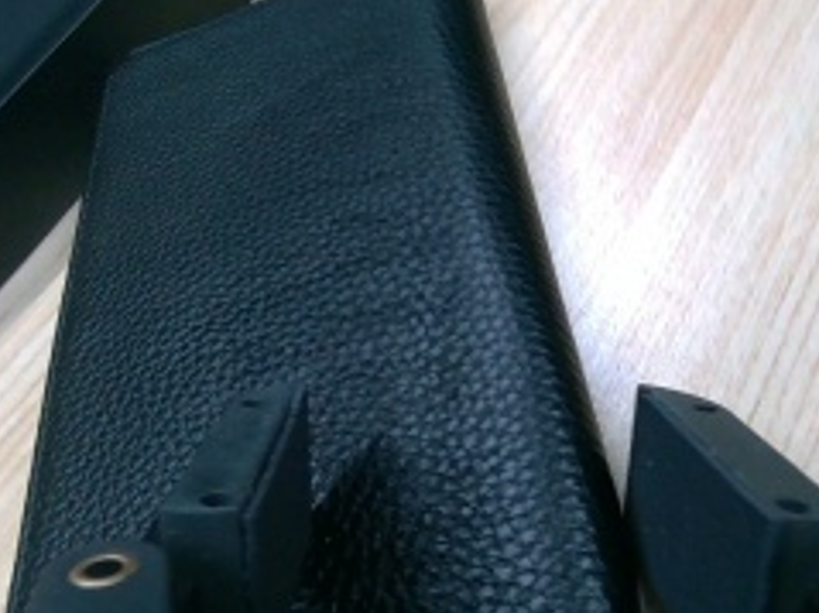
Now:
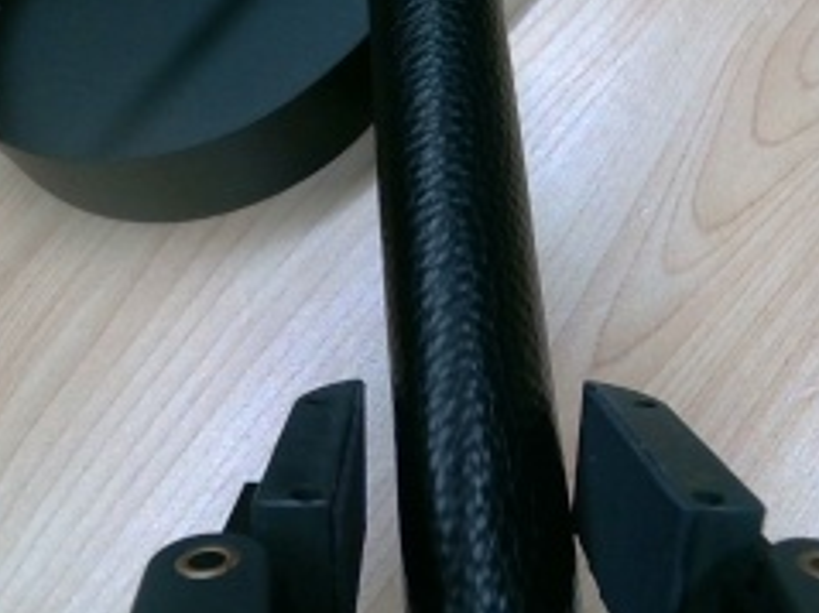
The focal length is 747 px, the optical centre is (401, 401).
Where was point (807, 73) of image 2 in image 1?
hidden
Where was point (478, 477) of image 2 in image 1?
moved
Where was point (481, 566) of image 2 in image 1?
moved
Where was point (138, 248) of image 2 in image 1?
out of view
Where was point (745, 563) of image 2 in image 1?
on the gripper
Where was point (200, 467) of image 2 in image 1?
out of view
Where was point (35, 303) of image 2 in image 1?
out of view
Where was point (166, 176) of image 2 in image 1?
out of view
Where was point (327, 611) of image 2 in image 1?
on the gripper
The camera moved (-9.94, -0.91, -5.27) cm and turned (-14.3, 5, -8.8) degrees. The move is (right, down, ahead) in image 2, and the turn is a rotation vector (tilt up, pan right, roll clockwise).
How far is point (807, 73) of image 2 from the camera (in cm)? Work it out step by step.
Match in image 1: hidden, so can't triangulate
Depth by eye ≈ 19.9 cm
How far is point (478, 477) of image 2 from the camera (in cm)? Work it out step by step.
Match in image 1: it moved, so can't triangulate
Depth by eye ≈ 9.4 cm
